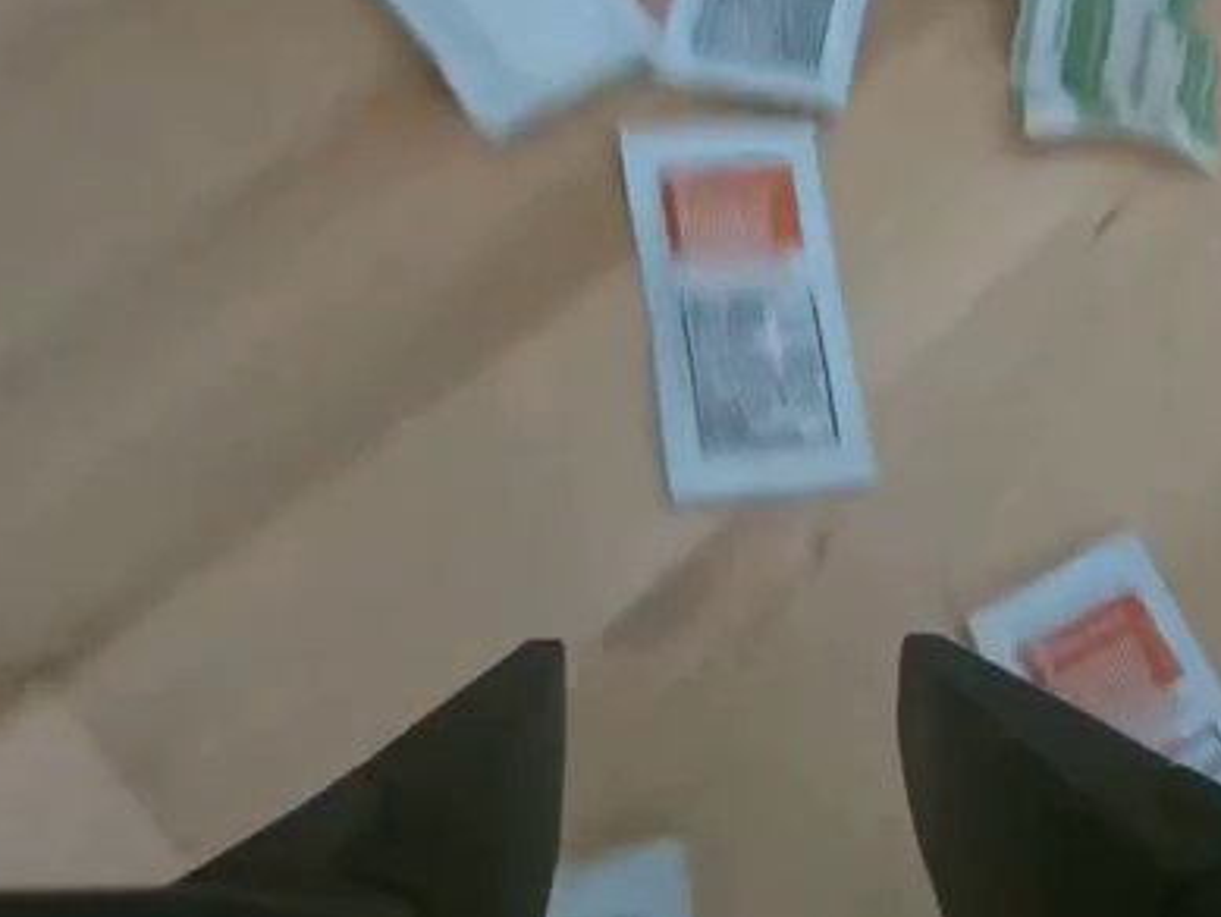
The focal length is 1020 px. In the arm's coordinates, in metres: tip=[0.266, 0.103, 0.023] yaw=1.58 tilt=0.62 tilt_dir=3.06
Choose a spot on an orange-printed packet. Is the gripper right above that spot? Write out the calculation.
Orange-printed packet: at (742, 309)
Where the gripper would land: (702, 699)
Offset right in the image: about 0.007 m
Offset up in the image: about 0.059 m
Image right, in the arm's axes = (cos(yaw), sin(yaw)) = (cos(1.58), sin(1.58)) = (-0.009, 1.000)
Image up, in the arm's axes = (-sin(yaw), cos(yaw)) = (-1.000, -0.009)
Move = offset right * image right + offset up * image up = 0.007 * (-0.009, 1.000) + 0.059 * (-1.000, -0.009) = (-0.059, 0.006) m
New position = tip + move = (0.266, 0.103) + (-0.059, 0.006) = (0.207, 0.109) m
Length of the move = sqrt((-0.059)^2 + 0.006^2) = 0.059 m
Lined up (within 0.02 m)? 0.059 >= 0.02, so no
